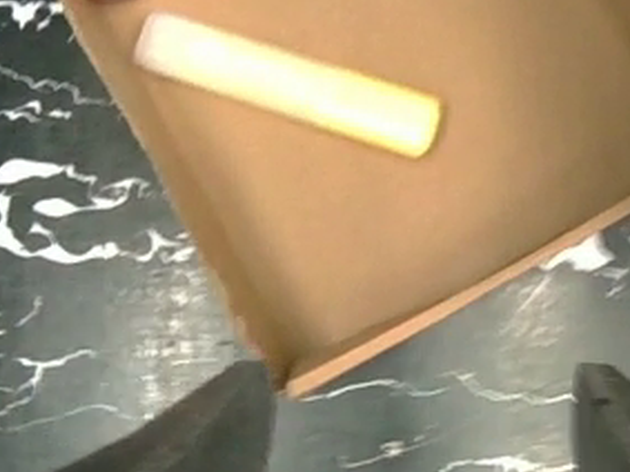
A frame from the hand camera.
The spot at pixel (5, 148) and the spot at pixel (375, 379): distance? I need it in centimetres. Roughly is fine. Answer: about 17 centimetres
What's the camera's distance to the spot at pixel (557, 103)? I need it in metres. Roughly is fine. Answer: about 0.38 metres
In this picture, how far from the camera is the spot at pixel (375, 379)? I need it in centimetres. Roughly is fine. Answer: about 38 centimetres
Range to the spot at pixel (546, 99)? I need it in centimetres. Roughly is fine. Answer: about 38 centimetres
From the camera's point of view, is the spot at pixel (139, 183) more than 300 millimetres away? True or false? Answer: true
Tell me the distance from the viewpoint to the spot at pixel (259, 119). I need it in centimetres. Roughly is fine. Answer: about 39 centimetres
